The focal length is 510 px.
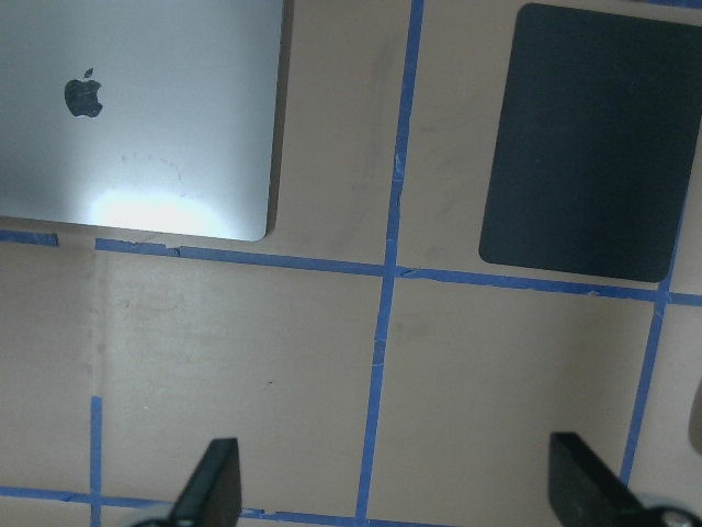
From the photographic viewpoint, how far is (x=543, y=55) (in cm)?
40.6

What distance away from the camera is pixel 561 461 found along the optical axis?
136 mm

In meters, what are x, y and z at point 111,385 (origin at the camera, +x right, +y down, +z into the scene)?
(-0.215, 0.109, 0.453)

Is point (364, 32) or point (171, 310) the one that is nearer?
point (364, 32)

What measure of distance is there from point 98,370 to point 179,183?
0.600ft

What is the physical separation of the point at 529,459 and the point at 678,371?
15.3 centimetres

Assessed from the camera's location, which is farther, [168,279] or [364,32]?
[168,279]

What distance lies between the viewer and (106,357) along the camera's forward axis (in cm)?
44.8

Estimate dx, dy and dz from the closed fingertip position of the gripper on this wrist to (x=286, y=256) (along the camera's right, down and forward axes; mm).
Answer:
(-68, -64, 273)

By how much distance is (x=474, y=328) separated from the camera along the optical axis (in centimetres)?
44.5

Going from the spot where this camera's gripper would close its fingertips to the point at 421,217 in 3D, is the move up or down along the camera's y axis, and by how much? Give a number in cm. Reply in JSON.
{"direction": "up", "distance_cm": 9.6}

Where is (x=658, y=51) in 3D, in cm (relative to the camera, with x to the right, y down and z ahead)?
(24.4, -17.0, 40.6)

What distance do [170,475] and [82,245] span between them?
8.73 inches

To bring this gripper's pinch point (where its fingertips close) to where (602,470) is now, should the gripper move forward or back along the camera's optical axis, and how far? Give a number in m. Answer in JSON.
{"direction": "back", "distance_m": 0.039}

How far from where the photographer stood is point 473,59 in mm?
407

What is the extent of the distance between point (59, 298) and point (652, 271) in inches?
20.05

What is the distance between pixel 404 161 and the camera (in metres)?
0.42

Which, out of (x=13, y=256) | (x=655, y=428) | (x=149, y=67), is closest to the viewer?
(x=149, y=67)

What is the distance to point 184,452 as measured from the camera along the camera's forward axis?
463 mm

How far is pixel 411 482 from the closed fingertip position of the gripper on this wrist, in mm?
343

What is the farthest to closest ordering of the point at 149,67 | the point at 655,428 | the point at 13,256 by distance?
the point at 655,428
the point at 13,256
the point at 149,67

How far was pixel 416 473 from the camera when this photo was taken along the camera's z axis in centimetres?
46.7

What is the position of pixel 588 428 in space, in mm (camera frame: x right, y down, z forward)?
(212, 149, 460)

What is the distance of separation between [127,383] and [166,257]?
120 mm

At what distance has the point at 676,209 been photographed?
1.399 feet

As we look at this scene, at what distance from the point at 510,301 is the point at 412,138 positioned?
0.16 m

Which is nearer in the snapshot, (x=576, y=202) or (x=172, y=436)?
(x=576, y=202)
